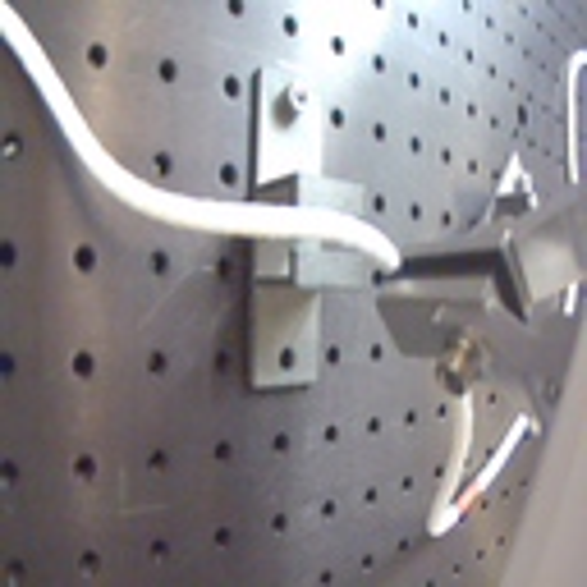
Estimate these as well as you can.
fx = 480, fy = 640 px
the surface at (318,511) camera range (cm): 18.8
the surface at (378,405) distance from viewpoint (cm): 20.6
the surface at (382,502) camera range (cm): 21.0
